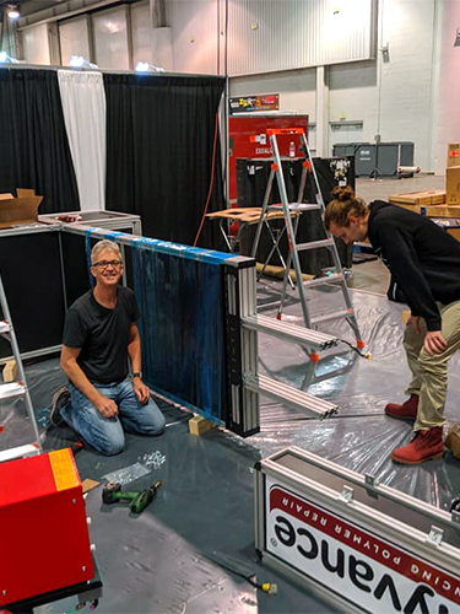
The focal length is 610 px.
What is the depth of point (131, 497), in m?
2.893
